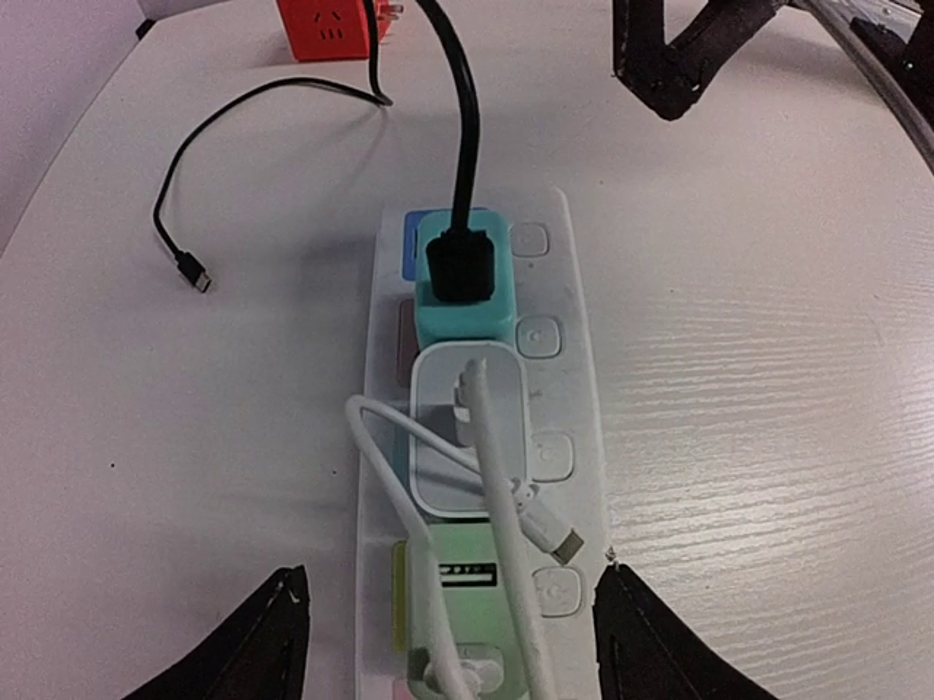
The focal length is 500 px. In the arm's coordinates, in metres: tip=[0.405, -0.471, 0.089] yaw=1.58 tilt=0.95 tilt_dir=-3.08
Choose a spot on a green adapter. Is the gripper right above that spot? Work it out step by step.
Green adapter: at (464, 584)
Where the gripper would land: (451, 598)
Error right in the image ≈ 0.003 m
Error up in the image ≈ 0.003 m
Image right, in the arm's axes = (cos(yaw), sin(yaw)) = (cos(1.58), sin(1.58)) = (-0.009, 1.000)
Image up, in the arm's axes = (-sin(yaw), cos(yaw)) = (-1.000, -0.009)
Move = error right × image right + error up × image up = 0.003 × (-0.009, 1.000) + 0.003 × (-1.000, -0.009) = (-0.003, 0.003) m
Target = tip + move = (0.405, -0.471) + (-0.003, 0.003) = (0.402, -0.468) m
Distance to move = √((-0.003)² + 0.003²) = 0.004 m
Lined up (within 0.02 m)? 0.004 < 0.02, so yes
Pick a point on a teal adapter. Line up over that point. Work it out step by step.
Teal adapter: at (467, 323)
Where the gripper would land: (451, 598)
Error right in the image ≈ 0.004 m
Error up in the image ≈ 0.063 m
Image right, in the arm's axes = (cos(yaw), sin(yaw)) = (cos(1.58), sin(1.58)) = (-0.009, 1.000)
Image up, in the arm's axes = (-sin(yaw), cos(yaw)) = (-1.000, -0.009)
Move = error right × image right + error up × image up = 0.004 × (-0.009, 1.000) + 0.063 × (-1.000, -0.009) = (-0.063, 0.003) m
Target = tip + move = (0.405, -0.471) + (-0.063, 0.003) = (0.342, -0.468) m
Distance to move = √((-0.063)² + 0.003²) = 0.063 m
Already lined up (within 0.02 m)? 0.063 ≥ 0.02, so no
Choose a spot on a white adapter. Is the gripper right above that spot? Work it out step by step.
White adapter: at (460, 433)
Where the gripper would land: (451, 598)
Error right in the image ≈ 0.002 m
Error up in the image ≈ 0.036 m
Image right, in the arm's axes = (cos(yaw), sin(yaw)) = (cos(1.58), sin(1.58)) = (-0.009, 1.000)
Image up, in the arm's axes = (-sin(yaw), cos(yaw)) = (-1.000, -0.009)
Move = error right × image right + error up × image up = 0.002 × (-0.009, 1.000) + 0.036 × (-1.000, -0.009) = (-0.036, 0.002) m
Target = tip + move = (0.405, -0.471) + (-0.036, 0.002) = (0.369, -0.469) m
Distance to move = √((-0.036)² + 0.002²) = 0.036 m
Lined up (within 0.02 m)? 0.036 ≥ 0.02, so no
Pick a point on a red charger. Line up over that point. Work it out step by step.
Red charger: at (333, 21)
Where the gripper would land: (451, 598)
Error right in the image ≈ -0.082 m
Error up in the image ≈ 0.322 m
Image right, in the arm's axes = (cos(yaw), sin(yaw)) = (cos(1.58), sin(1.58)) = (-0.009, 1.000)
Image up, in the arm's axes = (-sin(yaw), cos(yaw)) = (-1.000, -0.009)
Move = error right × image right + error up × image up = -0.082 × (-0.009, 1.000) + 0.322 × (-1.000, -0.009) = (-0.321, -0.085) m
Target = tip + move = (0.405, -0.471) + (-0.321, -0.085) = (0.084, -0.556) m
Distance to move = √((-0.321)² + (-0.085)²) = 0.332 m
Already lined up (within 0.02 m)? 0.332 ≥ 0.02, so no
